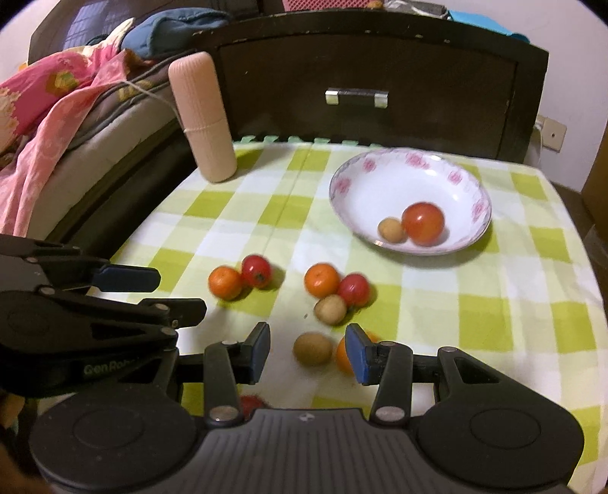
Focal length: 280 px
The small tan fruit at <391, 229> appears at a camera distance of 0.26m.
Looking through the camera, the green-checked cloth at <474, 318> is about 0.22m away.
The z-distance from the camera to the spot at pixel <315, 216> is 0.32m.
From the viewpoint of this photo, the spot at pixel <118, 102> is 0.28m away.
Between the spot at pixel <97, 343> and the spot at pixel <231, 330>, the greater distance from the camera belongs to the spot at pixel <231, 330>.
